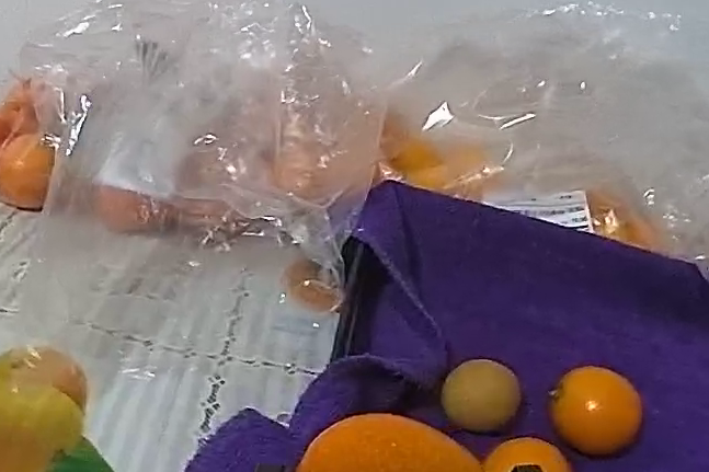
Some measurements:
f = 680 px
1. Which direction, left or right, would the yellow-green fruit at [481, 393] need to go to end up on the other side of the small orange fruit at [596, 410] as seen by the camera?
right
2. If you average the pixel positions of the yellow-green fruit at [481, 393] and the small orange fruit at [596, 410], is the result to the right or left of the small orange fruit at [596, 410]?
left
